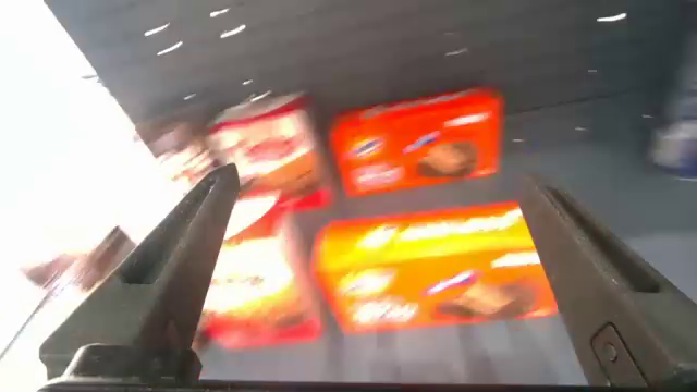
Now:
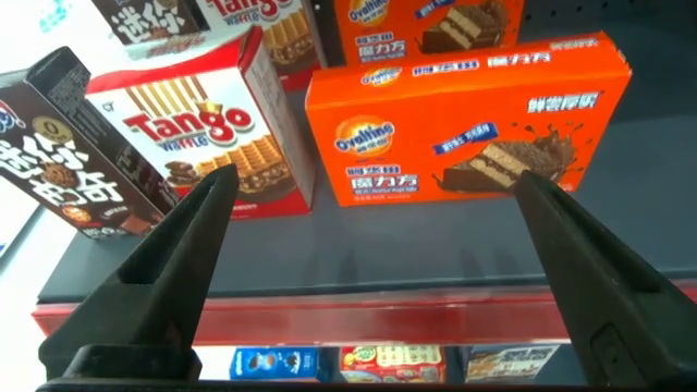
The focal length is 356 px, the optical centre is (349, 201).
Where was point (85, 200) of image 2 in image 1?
hidden
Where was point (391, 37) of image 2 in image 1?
[385, 168]
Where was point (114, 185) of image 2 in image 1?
hidden
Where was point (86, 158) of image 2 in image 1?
hidden
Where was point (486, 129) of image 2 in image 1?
[464, 278]
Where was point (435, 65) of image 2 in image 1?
[418, 230]
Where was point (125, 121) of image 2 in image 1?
hidden
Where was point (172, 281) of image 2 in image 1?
on the gripper
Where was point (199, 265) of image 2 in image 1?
on the gripper
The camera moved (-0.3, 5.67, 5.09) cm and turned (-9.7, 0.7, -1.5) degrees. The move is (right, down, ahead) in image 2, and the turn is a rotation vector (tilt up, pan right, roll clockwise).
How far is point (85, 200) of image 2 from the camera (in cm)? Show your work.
In image 1: hidden, so can't triangulate
Estimated depth ≈ 26.5 cm
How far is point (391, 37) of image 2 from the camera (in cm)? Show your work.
In image 1: (385, 168)
Lens distortion: small
With the camera's turn undone = (385, 168) rotated by (9.7, -0.7, 1.5) degrees = (383, 107)
Shift in y = 107 − 37 = 70 px
Pixels from centre = 107 − 201 = -94 px
Depth = (focal length × move down − pixels from centre × move ahead) / shift = (356 × 5.67 − (-94) × 5.09) / 70 = (2018.52 − (-478.46)) / 70 = 2496.98 / 70 = 35.7 cm
